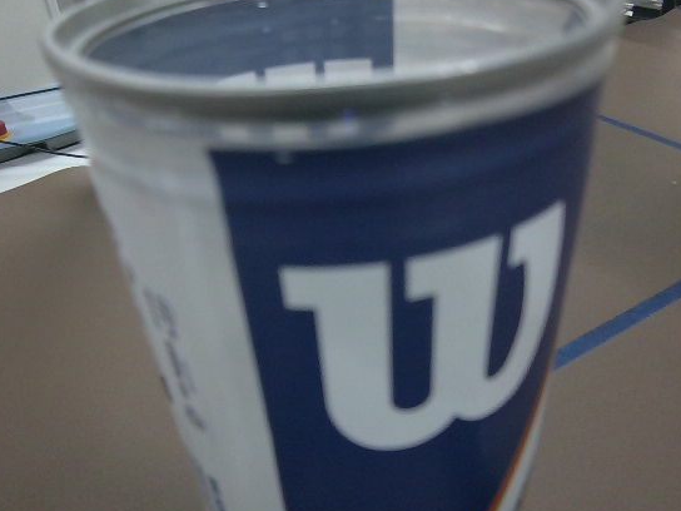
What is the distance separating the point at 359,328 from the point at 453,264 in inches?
0.78

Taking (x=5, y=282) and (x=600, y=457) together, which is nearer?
(x=600, y=457)

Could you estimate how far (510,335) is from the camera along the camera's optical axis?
0.107 m

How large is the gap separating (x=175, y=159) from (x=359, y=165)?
1.6 centimetres

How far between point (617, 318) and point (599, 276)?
0.039 m

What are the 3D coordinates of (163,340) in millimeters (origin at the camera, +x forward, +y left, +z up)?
(81, 25, -12)

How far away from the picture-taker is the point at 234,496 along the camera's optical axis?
9.4 cm

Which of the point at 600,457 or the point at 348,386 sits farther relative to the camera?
the point at 600,457

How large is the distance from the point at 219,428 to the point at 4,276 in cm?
38.8

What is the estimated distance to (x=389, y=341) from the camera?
7.0 cm

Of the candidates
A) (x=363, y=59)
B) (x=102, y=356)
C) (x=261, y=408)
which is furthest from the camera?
(x=102, y=356)

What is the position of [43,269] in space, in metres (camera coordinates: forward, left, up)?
(0.408, 0.208, -0.010)

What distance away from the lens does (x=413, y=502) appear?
0.089 m

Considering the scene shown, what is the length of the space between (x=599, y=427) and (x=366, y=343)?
0.244 meters

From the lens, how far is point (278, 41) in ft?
0.308

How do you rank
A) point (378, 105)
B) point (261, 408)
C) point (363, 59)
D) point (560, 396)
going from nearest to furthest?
point (378, 105) → point (261, 408) → point (363, 59) → point (560, 396)

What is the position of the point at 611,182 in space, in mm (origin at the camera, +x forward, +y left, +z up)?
(456, -214, 58)

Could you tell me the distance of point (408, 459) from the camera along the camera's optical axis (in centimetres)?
8.3

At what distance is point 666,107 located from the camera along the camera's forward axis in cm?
56.9

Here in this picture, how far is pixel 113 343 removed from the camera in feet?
1.117

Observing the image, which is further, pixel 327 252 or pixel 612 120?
pixel 612 120

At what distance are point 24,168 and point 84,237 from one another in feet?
1.428

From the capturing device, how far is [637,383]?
11.42 inches
